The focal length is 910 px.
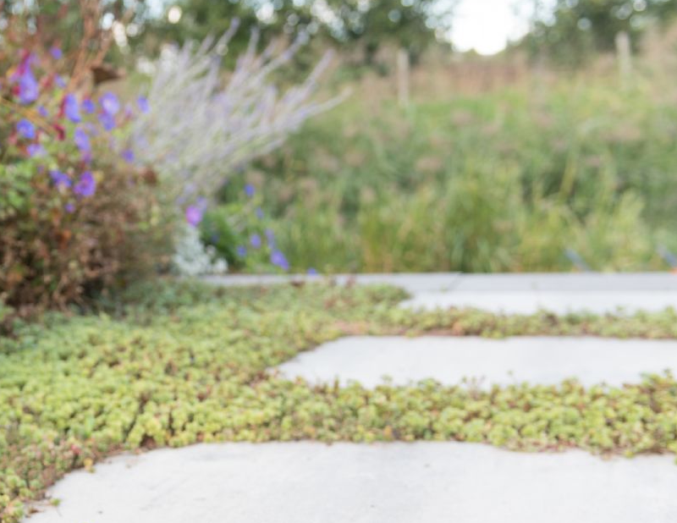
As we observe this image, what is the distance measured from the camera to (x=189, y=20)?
13.9m

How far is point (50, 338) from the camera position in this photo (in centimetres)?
280

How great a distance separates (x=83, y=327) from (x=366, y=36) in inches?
636

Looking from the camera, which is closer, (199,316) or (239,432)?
(239,432)

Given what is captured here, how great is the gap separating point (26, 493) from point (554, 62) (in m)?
16.1

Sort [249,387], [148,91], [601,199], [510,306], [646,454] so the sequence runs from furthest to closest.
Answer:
[601,199] → [148,91] → [510,306] → [249,387] → [646,454]

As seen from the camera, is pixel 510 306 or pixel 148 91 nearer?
pixel 510 306

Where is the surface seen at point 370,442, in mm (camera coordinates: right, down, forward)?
(74, 427, 2126)

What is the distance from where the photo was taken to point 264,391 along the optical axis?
2436 mm

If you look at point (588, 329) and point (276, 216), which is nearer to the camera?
point (588, 329)

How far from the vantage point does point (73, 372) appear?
250 cm

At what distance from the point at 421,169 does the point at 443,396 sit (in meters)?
4.74

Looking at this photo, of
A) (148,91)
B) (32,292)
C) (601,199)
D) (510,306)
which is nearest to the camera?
(32,292)

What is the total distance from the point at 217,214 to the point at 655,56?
20.0 ft

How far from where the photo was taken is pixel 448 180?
656cm

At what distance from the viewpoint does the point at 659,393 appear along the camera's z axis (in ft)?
7.78

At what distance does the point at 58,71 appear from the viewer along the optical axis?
3.99 metres

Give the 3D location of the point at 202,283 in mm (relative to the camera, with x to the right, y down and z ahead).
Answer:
(-609, 101, 4029)

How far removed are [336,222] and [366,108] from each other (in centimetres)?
310

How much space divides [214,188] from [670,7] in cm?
1702

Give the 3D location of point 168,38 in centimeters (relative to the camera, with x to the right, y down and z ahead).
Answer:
(-259, -338, 1393)

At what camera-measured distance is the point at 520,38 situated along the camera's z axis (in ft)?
65.7

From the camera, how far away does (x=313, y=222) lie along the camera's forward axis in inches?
219
